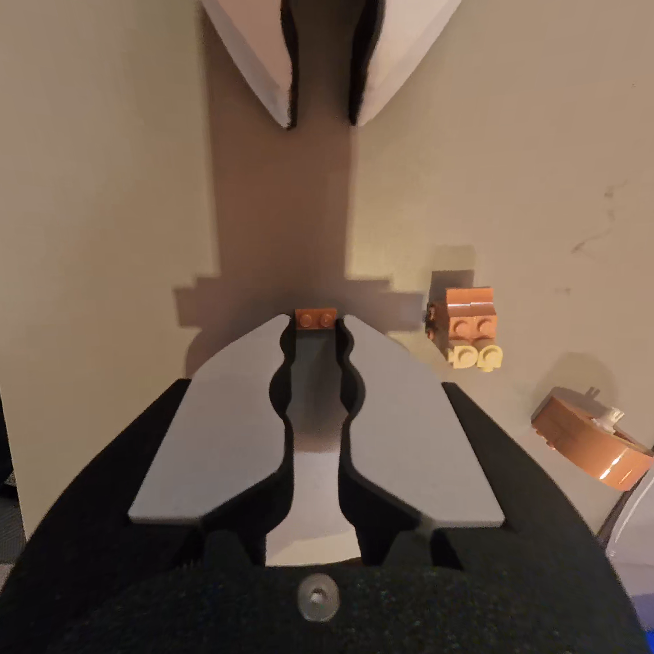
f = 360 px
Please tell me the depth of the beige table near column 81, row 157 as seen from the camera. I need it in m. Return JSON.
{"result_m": 0.128}
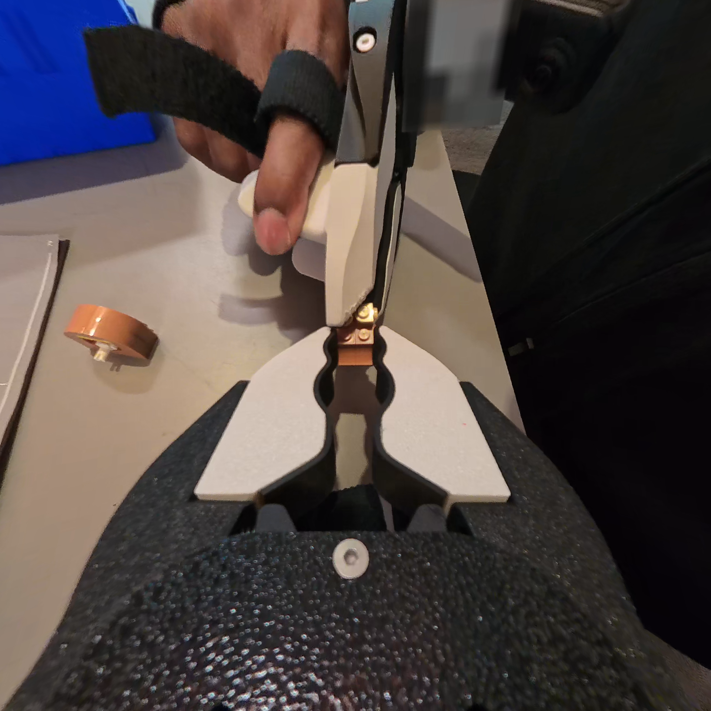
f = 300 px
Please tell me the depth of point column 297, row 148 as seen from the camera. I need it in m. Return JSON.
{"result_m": 0.104}
